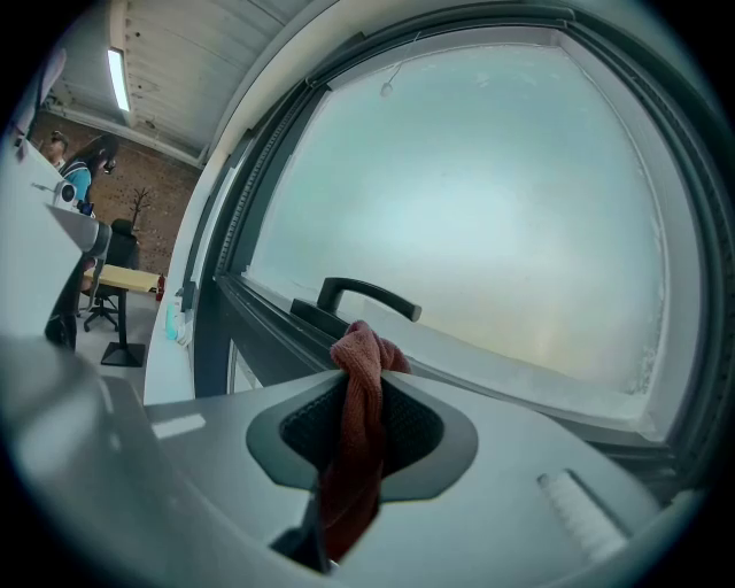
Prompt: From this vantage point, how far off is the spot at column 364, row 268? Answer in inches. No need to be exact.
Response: Approx. 9 in

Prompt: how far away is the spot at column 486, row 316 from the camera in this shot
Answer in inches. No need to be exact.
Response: Approx. 5 in

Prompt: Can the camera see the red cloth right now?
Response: Yes

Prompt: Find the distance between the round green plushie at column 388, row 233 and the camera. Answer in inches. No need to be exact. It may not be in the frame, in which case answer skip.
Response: skip

